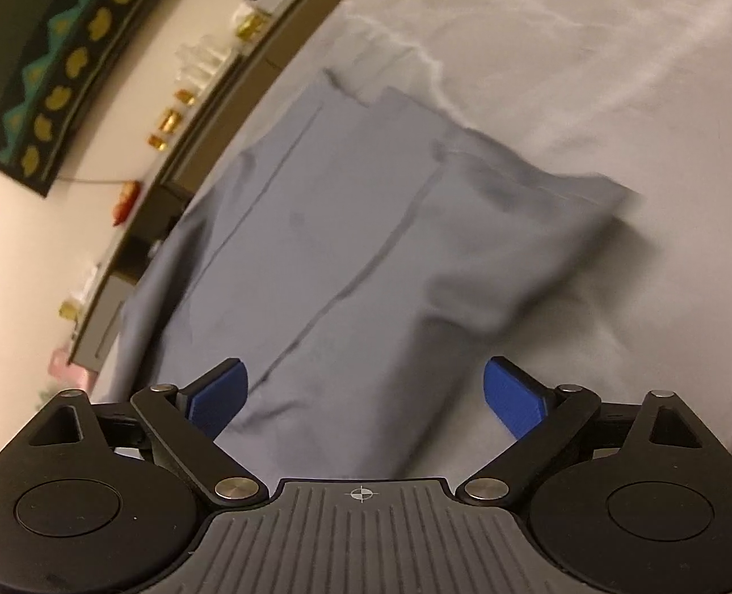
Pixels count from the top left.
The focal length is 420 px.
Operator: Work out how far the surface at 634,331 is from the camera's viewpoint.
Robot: 12.4cm
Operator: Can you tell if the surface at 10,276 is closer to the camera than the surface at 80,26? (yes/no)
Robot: No
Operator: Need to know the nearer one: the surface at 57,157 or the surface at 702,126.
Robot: The surface at 702,126
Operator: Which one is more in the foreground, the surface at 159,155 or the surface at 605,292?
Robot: The surface at 605,292
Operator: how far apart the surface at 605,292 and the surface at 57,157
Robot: 203.3cm
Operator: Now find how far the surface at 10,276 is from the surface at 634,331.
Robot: 252.2cm
